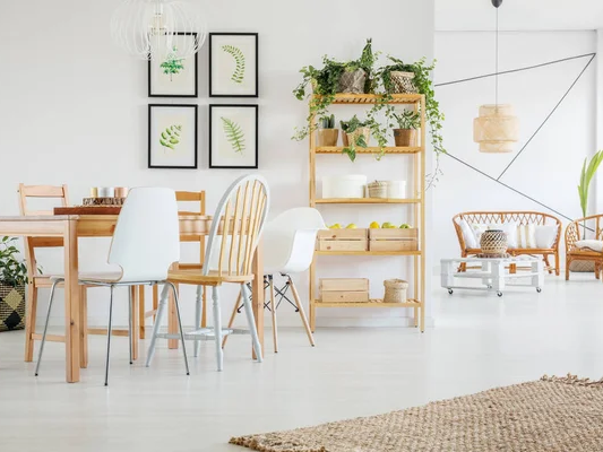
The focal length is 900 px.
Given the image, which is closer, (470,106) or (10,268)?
(10,268)

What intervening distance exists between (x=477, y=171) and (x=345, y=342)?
24.2 ft

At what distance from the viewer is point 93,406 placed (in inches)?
131

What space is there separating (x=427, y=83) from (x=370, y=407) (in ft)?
9.51

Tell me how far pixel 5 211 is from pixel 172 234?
7.60ft

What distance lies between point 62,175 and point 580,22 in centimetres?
781

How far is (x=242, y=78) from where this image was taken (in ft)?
19.0

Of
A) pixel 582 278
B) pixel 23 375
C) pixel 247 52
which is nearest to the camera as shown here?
pixel 23 375

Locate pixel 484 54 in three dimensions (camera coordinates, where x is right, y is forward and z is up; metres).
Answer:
(2.43, 11.95, 2.27)

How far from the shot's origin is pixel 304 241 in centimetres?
484

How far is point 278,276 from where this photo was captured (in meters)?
5.80

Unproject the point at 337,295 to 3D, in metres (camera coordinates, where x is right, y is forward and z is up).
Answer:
(0.22, 5.55, -0.43)

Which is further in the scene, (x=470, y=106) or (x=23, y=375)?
(x=470, y=106)

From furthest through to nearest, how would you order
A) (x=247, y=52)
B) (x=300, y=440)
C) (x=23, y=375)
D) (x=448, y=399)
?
(x=247, y=52), (x=23, y=375), (x=448, y=399), (x=300, y=440)

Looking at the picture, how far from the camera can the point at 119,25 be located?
581 cm

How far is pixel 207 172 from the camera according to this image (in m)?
5.81

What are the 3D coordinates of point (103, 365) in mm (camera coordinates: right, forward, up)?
(-938, 4272, -662)

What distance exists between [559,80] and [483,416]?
9605 mm

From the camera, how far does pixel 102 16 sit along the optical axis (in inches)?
229

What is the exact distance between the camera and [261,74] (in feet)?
19.1

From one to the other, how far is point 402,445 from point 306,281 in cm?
320

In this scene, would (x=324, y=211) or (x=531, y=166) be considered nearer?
(x=324, y=211)

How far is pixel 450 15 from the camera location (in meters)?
10.9
